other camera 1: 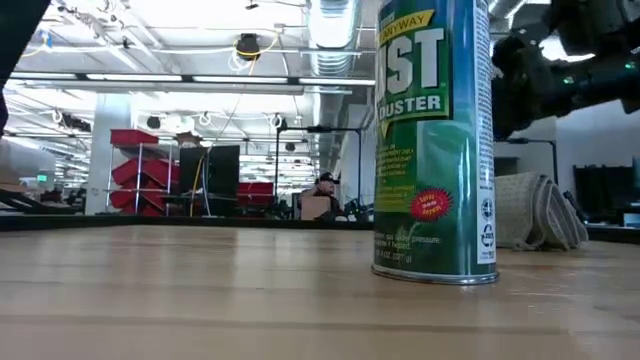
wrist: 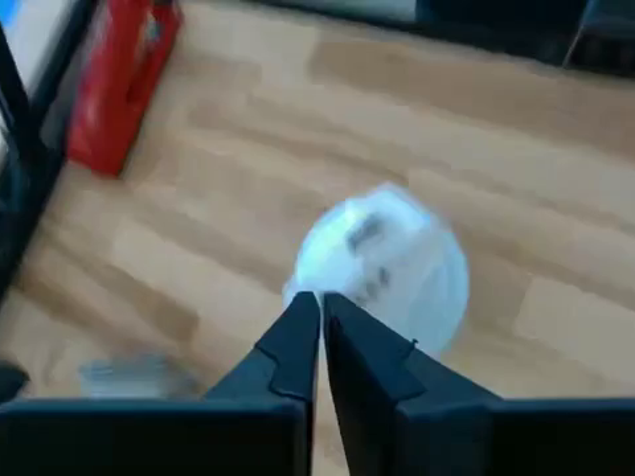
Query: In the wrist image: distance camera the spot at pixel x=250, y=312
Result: roughly 344mm
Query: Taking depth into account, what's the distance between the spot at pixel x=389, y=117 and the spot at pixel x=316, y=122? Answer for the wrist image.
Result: roughly 59mm
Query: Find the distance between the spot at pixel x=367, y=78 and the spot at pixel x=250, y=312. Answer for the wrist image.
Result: roughly 211mm
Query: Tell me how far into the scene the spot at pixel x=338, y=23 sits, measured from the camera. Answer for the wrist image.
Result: roughly 367mm
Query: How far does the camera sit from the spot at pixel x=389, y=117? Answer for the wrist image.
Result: roughly 340mm
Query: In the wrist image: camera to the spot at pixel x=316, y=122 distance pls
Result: roughly 357mm
